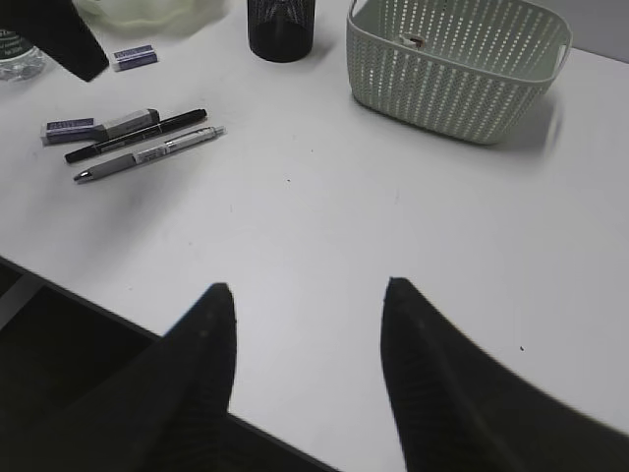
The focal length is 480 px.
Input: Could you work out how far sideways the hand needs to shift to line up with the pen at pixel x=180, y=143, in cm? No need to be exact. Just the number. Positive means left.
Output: +12
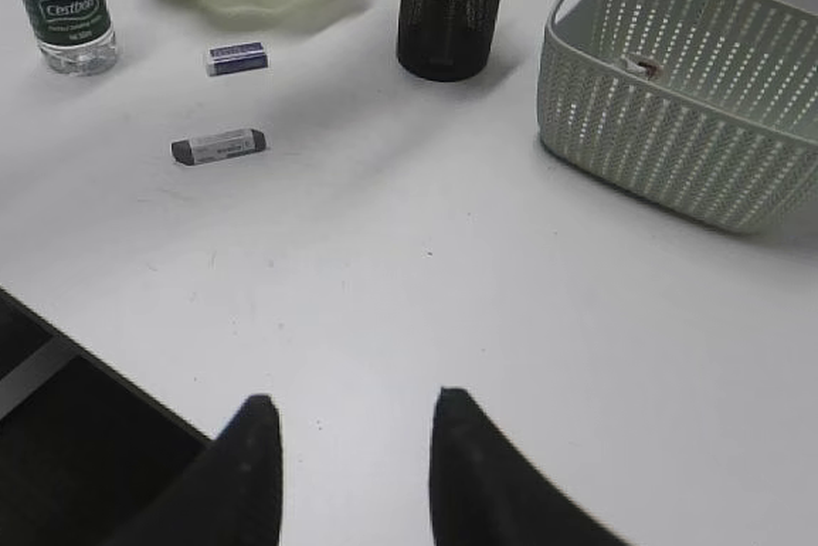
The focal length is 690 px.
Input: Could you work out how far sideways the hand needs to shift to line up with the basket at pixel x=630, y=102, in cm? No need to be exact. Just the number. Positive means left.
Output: -17
